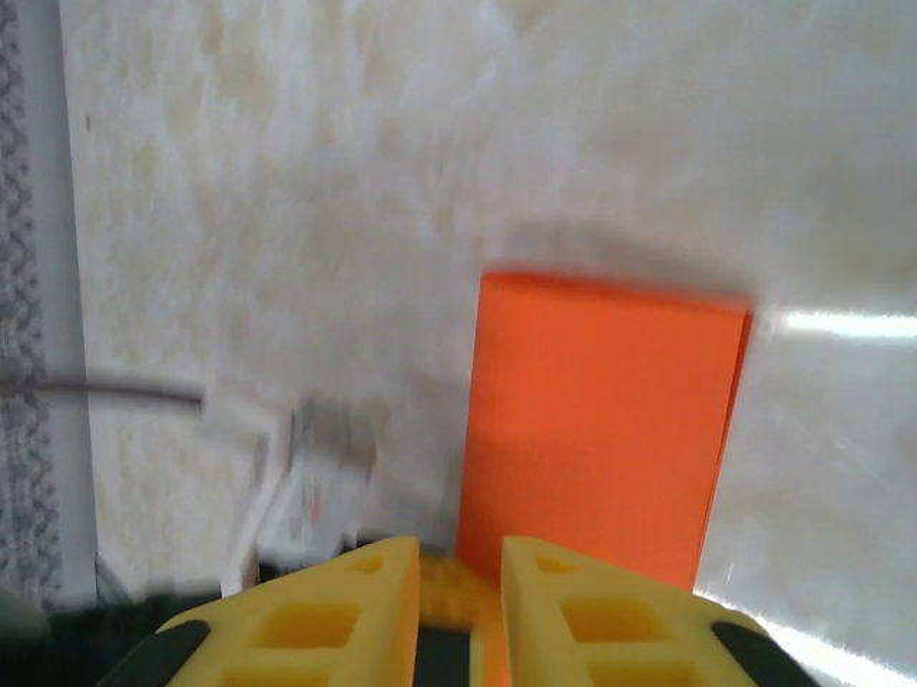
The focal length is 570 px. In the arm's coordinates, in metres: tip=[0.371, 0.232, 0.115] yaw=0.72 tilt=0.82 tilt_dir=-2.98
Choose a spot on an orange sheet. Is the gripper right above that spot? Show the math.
Orange sheet: pixel (603, 382)
Going straight down, the gripper lands at: (694, 451)
Offset right in the picture ≈ -0.030 m
Offset up in the picture ≈ 0.019 m
Picture right, in the arm's axes = (cos(yaw), sin(yaw)) = (cos(0.72), sin(0.72)) = (0.752, 0.659)
Picture up, in the arm's axes = (-sin(yaw), cos(yaw)) = (-0.659, 0.752)
Move = offset right × picture right + offset up × picture up = -0.030 × (0.752, 0.659) + 0.019 × (-0.659, 0.752) = (-0.035, -0.005) m
Target = tip + move = (0.371, 0.232) + (-0.035, -0.005) = (0.336, 0.227) m
Distance to move = √((-0.035)² + (-0.005)²) = 0.035 m
Lined up (within 0.02 m)? 0.035 ≥ 0.02, so no
